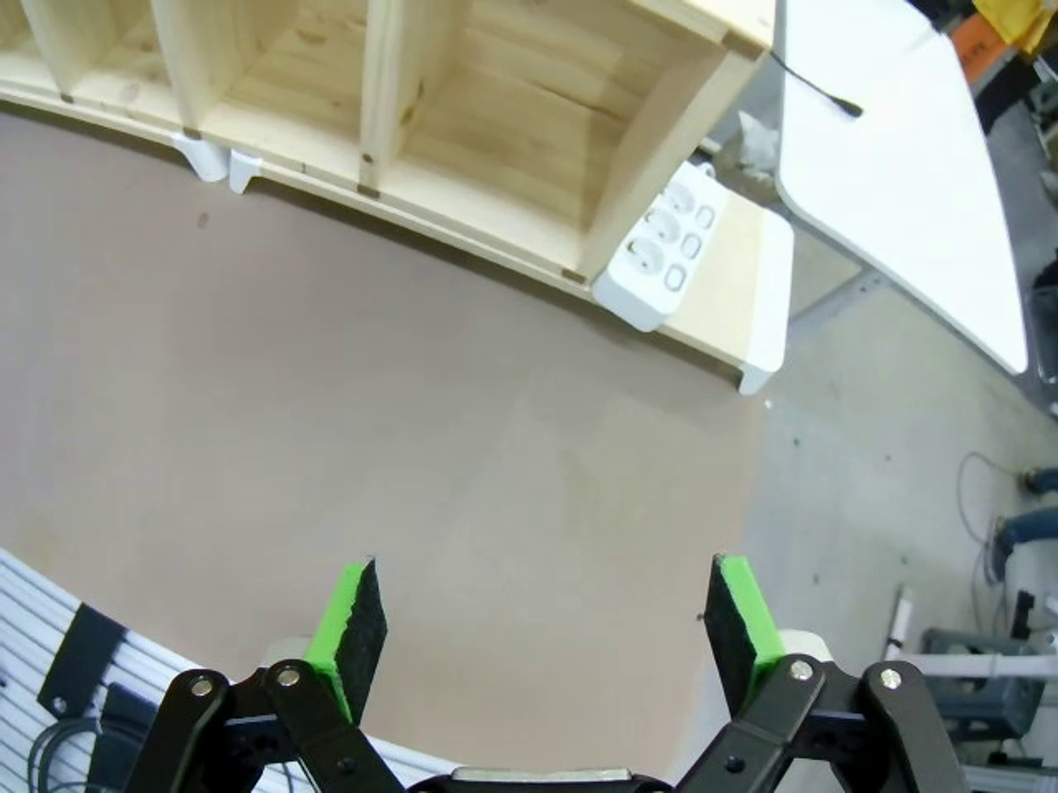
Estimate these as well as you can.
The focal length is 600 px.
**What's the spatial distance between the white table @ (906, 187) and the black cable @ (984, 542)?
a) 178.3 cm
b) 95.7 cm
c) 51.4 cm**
a)

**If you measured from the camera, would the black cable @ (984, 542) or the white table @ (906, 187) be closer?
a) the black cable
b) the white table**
b)

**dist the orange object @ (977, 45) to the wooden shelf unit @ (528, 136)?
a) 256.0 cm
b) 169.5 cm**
a)

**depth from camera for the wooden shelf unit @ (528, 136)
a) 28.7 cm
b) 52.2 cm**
b)

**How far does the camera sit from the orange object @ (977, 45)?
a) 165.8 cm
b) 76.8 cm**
a)

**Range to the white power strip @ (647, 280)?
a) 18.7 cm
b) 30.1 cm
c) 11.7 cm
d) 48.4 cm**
d)

